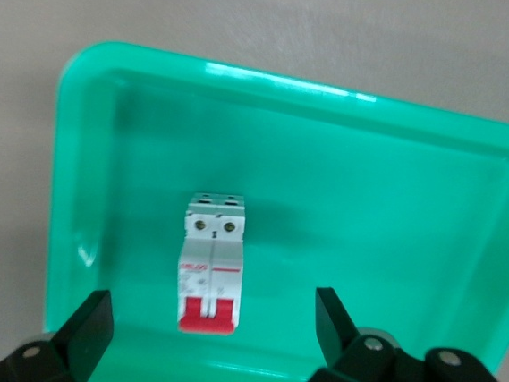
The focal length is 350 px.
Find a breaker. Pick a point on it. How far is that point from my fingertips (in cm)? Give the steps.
Where the fingertips would meet: pixel (213, 294), depth ≈ 16.4 cm
Breaker: pixel (211, 254), depth ≈ 19.7 cm
Forward = object depth − fingertip depth = 19.7 − 16.4 = 3.3 cm
Right of the fingertips ≈ -0.3 cm
Down from the fingertips ≈ -1.1 cm
Total distance = √(forward² + right² + down²) = √(3.3² + (-0.3)² + (-1.1)²) = 3.5 cm
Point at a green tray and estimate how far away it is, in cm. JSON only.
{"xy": [384, 200], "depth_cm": 24.7}
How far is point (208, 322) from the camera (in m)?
0.198
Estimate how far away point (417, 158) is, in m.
0.238
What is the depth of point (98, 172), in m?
0.239
